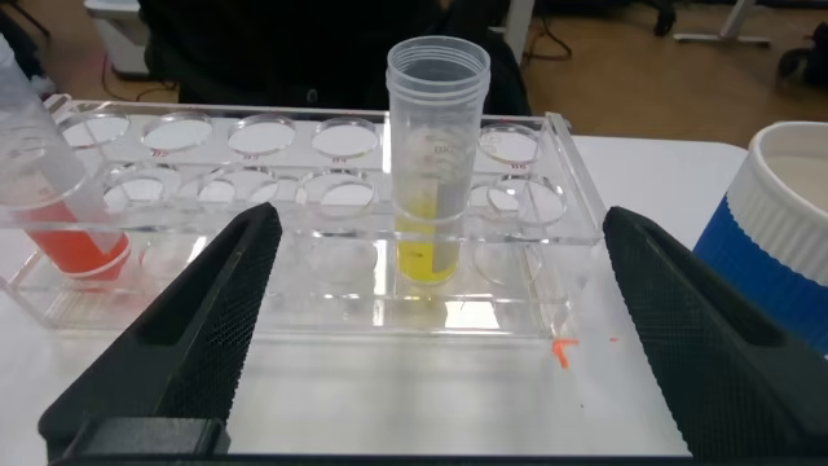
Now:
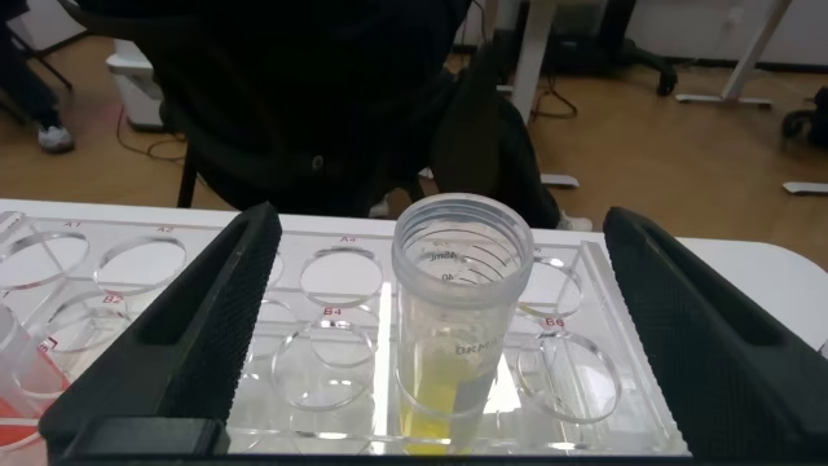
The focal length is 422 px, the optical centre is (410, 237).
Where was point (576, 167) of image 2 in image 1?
[567, 108]
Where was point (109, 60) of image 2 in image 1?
[87, 2]
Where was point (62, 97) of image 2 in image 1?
[41, 45]
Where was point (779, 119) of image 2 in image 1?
[776, 58]
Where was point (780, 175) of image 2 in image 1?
[770, 115]
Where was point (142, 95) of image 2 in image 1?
[126, 41]
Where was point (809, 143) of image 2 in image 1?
[804, 82]
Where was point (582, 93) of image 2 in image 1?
[578, 34]
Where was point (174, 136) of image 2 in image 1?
[162, 84]
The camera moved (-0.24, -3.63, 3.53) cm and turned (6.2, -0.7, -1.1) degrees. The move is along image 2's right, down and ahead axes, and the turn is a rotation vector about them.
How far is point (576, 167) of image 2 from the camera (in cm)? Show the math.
Same point in image 1: (567, 108)
Lens distortion: small
Without the rotation = (567, 108) rotated by (-6.2, 0.7, 1.1) degrees = (571, 159)
Parallax in y = 159 - 167 = -8 px, too small to triangulate
Depth by eye ~ 177.5 cm
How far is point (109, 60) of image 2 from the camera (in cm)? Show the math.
Same point in image 1: (87, 2)
Lens distortion: small
Without the rotation = (87, 2) rotated by (-6.2, 0.7, 1.1) degrees = (115, 55)
Parallax in x = 115 - 109 = 6 px, too small to triangulate
Depth by eye ~ 167.8 cm
